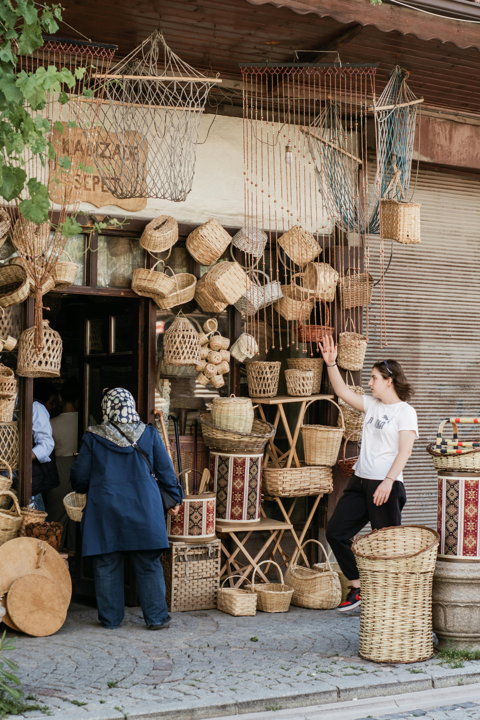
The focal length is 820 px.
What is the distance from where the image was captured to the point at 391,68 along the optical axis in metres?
7.05

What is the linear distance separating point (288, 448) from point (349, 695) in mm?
3086

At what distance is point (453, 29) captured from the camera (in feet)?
21.2

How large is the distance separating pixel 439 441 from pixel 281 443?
2.10 metres

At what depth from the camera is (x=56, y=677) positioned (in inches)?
182

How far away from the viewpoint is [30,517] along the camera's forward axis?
234 inches

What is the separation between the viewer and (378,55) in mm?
6789

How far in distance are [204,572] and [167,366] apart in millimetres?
1706

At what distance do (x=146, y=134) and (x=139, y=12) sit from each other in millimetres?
848

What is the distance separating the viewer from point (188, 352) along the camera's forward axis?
21.4 feet

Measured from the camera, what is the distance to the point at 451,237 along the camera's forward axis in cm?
828

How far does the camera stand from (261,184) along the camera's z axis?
709 centimetres

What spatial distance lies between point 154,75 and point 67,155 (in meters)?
0.94

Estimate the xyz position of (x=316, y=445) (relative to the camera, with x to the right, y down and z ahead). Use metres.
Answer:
(0.65, 0.73, 6.96)

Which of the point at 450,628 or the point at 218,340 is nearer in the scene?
the point at 450,628

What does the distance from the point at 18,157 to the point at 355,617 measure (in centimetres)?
413

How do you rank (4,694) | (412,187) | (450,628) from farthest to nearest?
(412,187), (450,628), (4,694)

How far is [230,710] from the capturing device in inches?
167

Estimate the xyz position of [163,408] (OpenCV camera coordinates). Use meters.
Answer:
(-0.64, 0.40, 6.83)

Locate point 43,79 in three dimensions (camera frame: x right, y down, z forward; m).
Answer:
(-0.99, -1.41, 4.11)

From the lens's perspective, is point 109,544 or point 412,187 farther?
point 412,187

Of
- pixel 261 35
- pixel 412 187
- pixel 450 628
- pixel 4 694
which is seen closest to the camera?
pixel 4 694
